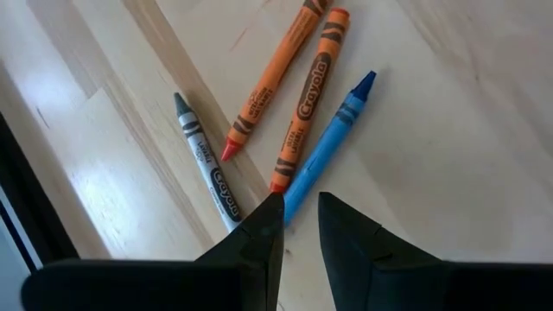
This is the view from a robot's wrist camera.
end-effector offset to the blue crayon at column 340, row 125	right by 0.016 metres, up by 0.028 metres and forward by 0.019 metres
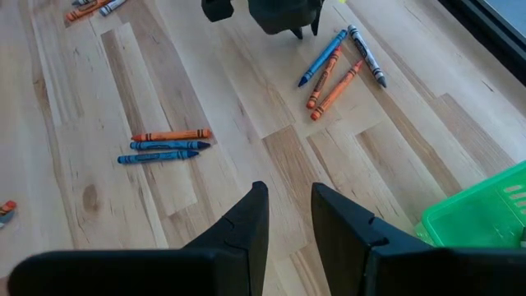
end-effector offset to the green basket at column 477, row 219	right by 0.184 metres, down by 0.092 metres and forward by 0.111 metres
